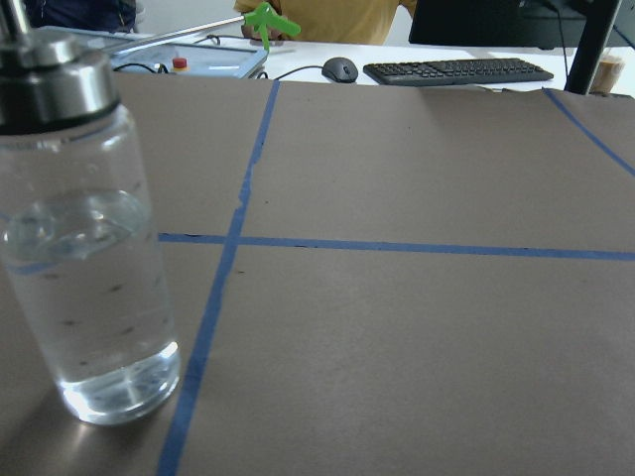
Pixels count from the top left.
Q1. What is the direct line distance between the spot at column 431, row 408 and the spot at column 442, row 301?
A: 3 cm
B: 5 cm
C: 8 cm
D: 15 cm
A1. C

Q2. What is the direct line distance between the spot at column 565, row 405 and the spot at column 289, row 455?
A: 7 cm
B: 32 cm
C: 3 cm
D: 15 cm
A2. D

Q3. What is the direct line distance between the spot at column 168, row 170 and the spot at column 59, row 64?
A: 21 cm
B: 30 cm
A3. B

